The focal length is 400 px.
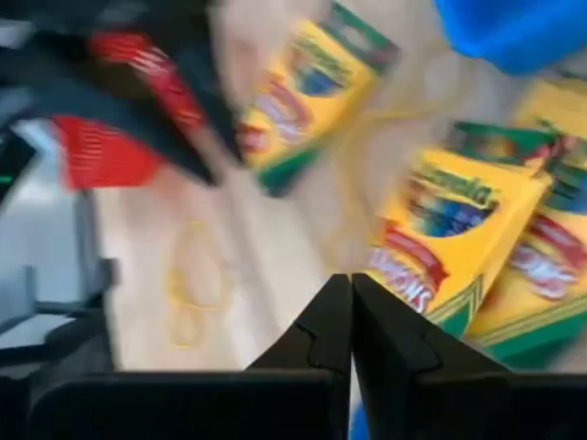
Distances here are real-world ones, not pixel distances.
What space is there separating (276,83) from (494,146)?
148 mm

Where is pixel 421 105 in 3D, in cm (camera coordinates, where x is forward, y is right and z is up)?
(20.8, 6.8, 6.1)

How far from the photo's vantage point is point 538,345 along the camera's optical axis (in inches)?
5.69

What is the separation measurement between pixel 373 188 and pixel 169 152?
0.109 m

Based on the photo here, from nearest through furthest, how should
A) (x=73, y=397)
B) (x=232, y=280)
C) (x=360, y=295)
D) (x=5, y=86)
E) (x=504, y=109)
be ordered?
(x=73, y=397) < (x=360, y=295) < (x=5, y=86) < (x=504, y=109) < (x=232, y=280)

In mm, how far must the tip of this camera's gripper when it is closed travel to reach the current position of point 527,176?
96

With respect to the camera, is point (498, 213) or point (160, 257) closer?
point (498, 213)

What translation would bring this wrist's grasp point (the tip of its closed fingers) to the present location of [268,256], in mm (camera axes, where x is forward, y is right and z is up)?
(152, -31, -5)

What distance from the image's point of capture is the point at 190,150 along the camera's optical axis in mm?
187

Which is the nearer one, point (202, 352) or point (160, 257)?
point (202, 352)

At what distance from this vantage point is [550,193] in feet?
0.486

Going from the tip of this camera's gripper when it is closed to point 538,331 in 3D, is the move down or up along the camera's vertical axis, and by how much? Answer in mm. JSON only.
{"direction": "down", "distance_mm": 23}

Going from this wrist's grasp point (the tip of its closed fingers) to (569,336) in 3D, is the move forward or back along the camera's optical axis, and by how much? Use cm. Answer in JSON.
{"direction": "forward", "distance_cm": 3.2}

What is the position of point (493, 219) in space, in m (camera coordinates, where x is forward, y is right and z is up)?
(0.155, 0.080, 0.000)

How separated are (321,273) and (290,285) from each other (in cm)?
2.4

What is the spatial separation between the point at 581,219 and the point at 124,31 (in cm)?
19.0

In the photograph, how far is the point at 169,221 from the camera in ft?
1.092

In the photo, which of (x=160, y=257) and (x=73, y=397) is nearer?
(x=73, y=397)

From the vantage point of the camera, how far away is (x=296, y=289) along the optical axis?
0.243 metres

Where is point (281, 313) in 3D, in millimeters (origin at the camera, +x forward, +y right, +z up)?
(248, -7, -59)

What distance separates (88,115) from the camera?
165mm

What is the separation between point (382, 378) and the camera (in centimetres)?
7.1

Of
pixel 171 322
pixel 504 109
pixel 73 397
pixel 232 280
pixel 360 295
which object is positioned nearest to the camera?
pixel 73 397

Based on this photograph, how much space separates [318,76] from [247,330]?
16.9cm

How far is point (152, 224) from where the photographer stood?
1.140ft

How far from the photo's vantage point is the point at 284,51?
10.29 inches

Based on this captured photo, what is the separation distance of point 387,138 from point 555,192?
9.3 cm
